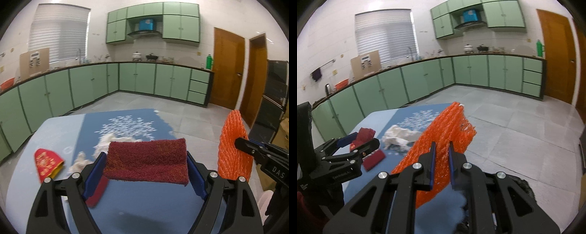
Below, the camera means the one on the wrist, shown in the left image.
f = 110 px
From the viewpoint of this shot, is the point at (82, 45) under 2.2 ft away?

no

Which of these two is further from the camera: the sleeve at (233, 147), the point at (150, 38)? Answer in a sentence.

Of the sleeve at (233, 147) and the point at (150, 38), the camera is farther from the point at (150, 38).

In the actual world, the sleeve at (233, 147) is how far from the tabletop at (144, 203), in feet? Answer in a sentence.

A string stretched from the sleeve at (233, 147) to the tabletop at (144, 203) would measure 0.6 ft.

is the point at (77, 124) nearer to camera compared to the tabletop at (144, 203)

no

